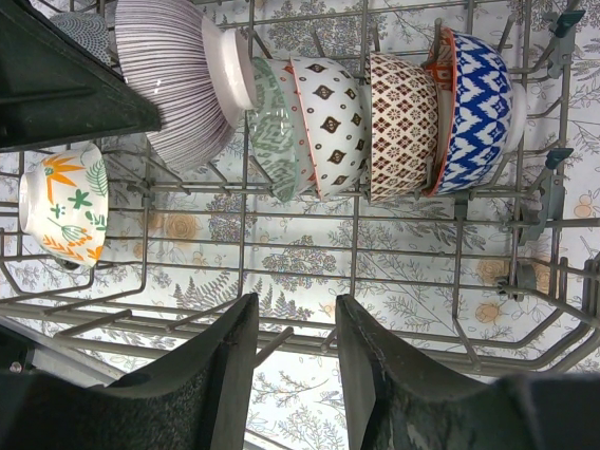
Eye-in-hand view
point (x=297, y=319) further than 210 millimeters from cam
Yes
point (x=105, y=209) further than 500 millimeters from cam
No
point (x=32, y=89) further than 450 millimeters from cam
No
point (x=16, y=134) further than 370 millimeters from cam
No
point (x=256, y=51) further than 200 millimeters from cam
Yes
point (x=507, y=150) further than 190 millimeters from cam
Yes
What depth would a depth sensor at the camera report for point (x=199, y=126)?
Roughly 247 millimeters
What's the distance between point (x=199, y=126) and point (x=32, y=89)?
Roughly 85 millimeters
